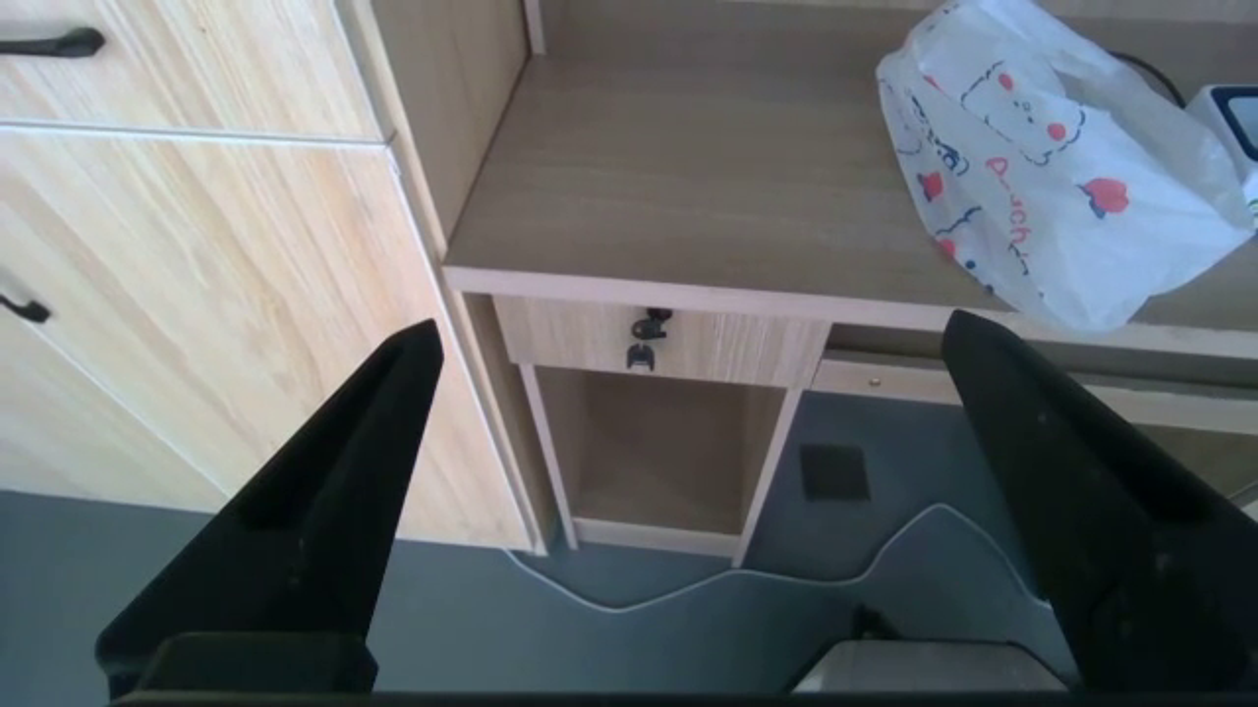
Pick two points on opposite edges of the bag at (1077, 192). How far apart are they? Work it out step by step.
Physical size ≈ 22.4 cm
Opposite edges: (897, 50), (1189, 280)
Size in pixels = sqrt((1189 - 897)^2 + (280 - 50)^2) = 372 px
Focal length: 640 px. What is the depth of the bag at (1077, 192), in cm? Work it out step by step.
Depth = focal length * physical size / size in pixels = 640 * 22.4 / 372 = 38.5 cm
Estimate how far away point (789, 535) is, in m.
0.974
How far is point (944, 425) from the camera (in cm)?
108.2
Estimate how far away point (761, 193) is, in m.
0.500
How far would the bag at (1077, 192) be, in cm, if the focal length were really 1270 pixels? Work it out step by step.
Depth = focal length * physical size / size in pixels = 1270 * 22.4 / 372 = 76.5 cm
